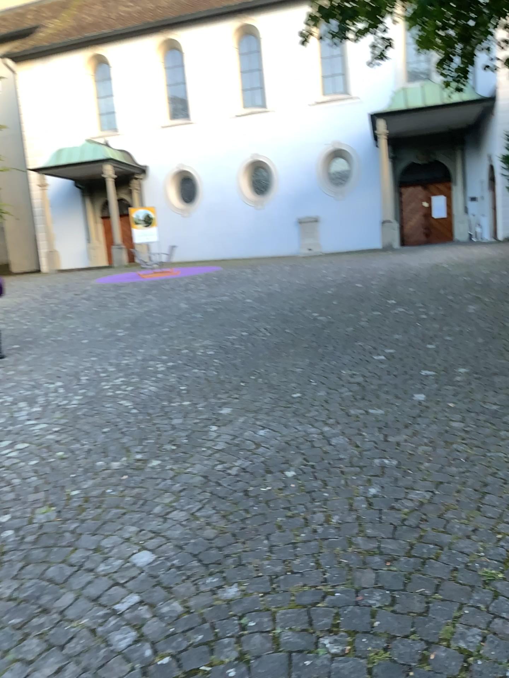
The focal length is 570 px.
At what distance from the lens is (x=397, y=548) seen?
218 centimetres

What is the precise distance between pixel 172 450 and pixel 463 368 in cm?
237

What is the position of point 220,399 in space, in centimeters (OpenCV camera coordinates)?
(-25, 52, 430)

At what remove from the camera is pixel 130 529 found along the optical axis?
2.53 metres

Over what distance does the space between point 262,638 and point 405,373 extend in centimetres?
297

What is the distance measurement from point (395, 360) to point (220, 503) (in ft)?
8.70

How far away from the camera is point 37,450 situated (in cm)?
365

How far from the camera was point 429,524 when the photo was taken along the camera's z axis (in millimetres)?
2309

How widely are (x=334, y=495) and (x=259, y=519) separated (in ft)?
1.24

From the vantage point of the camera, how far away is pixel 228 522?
2.50 m

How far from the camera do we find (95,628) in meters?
1.94

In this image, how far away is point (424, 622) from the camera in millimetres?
1785

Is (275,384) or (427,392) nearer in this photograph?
(427,392)

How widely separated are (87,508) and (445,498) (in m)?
1.68

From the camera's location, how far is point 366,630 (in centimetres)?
178

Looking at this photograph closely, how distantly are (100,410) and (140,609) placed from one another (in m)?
2.50

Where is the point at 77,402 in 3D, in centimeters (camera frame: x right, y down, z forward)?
(-144, 58, 462)

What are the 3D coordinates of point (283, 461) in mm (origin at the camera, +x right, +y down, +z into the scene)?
(164, 699, 3068)

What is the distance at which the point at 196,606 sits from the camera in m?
1.97
